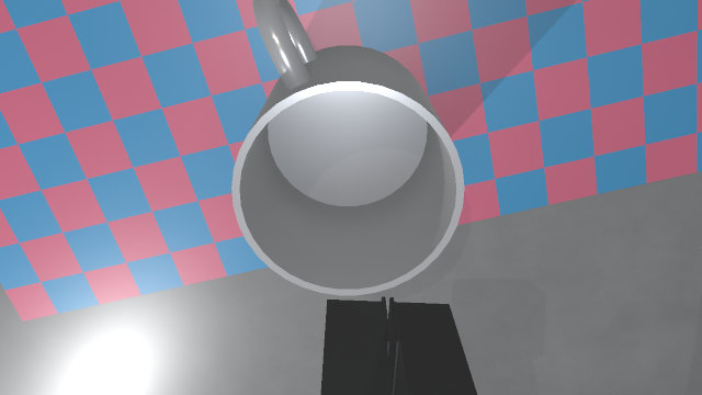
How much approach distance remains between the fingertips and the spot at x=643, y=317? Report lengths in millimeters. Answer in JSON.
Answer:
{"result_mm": 199}
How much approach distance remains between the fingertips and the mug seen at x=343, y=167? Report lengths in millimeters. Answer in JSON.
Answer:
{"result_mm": 188}
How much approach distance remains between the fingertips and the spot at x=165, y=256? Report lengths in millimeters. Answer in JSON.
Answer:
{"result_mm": 194}
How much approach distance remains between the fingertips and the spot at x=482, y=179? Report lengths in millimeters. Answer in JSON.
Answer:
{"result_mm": 193}
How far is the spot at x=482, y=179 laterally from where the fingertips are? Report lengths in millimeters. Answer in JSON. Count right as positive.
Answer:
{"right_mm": 66}
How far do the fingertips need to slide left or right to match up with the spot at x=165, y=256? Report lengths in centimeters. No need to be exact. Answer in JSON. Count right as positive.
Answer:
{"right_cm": -11}
